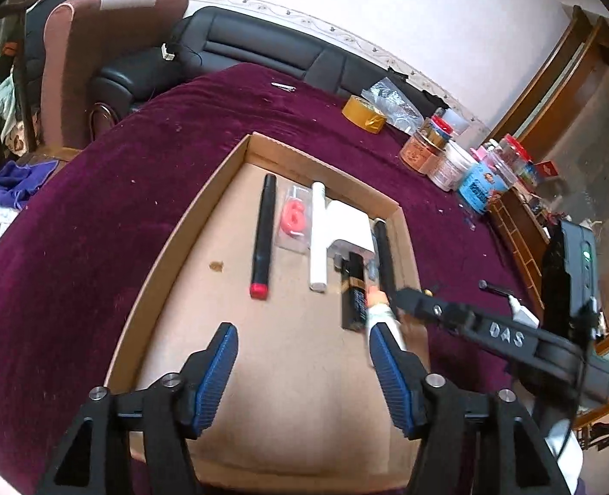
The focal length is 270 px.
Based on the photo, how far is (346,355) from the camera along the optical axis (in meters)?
0.196

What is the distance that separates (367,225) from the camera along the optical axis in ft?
0.886

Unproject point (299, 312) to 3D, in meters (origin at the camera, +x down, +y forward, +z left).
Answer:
(0.051, 0.202, 0.004)

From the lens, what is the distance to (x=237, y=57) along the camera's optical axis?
1.156m

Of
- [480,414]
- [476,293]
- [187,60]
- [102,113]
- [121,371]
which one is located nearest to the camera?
[480,414]

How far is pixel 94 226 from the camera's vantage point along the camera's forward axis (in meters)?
0.160

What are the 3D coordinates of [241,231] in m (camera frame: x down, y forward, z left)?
(-0.014, 0.226, 0.055)

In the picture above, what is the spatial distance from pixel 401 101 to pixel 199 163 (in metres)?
1.400

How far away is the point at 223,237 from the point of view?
215 millimetres

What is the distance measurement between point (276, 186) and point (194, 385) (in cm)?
24.1

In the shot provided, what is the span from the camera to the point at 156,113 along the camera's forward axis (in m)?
0.279

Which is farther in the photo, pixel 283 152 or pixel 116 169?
pixel 283 152

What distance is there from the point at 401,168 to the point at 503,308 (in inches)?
13.77

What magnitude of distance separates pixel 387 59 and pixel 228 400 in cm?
185.3

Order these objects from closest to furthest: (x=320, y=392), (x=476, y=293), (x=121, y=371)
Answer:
(x=121, y=371), (x=320, y=392), (x=476, y=293)

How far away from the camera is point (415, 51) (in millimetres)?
1246

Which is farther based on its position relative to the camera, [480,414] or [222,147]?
[222,147]

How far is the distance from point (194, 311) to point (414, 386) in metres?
0.145

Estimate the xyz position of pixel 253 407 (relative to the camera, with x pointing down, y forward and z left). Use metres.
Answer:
(0.101, 0.143, 0.032)

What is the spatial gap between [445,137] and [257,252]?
49.5cm

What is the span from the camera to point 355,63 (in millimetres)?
1226

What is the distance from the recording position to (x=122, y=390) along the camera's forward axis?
4.01 inches

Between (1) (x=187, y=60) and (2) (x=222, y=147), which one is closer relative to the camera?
(2) (x=222, y=147)
